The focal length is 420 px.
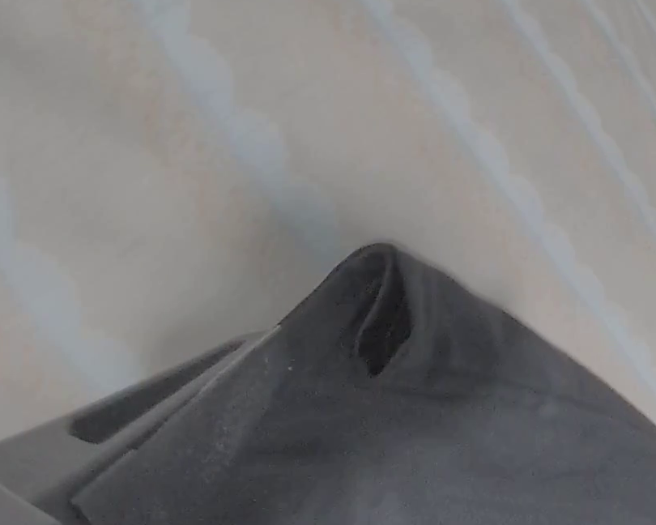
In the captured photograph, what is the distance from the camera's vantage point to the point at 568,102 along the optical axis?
18.5 centimetres

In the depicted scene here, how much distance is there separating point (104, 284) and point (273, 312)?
0.165 feet

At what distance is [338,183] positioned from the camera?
147 mm

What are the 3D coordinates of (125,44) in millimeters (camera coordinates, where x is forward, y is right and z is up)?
(125, -70, 64)

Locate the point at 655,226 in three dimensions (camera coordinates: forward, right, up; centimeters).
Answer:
(20.5, 19.5, 1.1)

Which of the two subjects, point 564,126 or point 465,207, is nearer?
point 465,207

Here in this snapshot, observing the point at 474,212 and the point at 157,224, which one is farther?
the point at 474,212

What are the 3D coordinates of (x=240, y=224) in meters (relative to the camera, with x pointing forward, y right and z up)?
(0.137, -0.028, 0.011)

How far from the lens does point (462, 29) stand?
0.17m

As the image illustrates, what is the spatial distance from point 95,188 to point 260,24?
0.252 ft

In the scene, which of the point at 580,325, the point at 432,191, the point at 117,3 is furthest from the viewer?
the point at 580,325

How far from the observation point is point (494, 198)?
0.547 ft

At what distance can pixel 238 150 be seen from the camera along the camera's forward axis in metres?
0.14

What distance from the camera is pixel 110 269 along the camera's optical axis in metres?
0.13

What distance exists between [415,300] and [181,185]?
0.279ft

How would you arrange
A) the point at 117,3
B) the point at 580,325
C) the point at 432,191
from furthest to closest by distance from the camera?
the point at 580,325
the point at 432,191
the point at 117,3

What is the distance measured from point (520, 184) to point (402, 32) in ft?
0.28

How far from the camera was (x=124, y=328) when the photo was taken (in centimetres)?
12.7

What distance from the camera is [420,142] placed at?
6.18 inches

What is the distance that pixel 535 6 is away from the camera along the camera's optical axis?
0.593 feet

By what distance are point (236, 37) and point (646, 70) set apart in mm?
272

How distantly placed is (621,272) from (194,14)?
0.23 metres

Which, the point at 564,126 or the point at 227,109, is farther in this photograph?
the point at 564,126
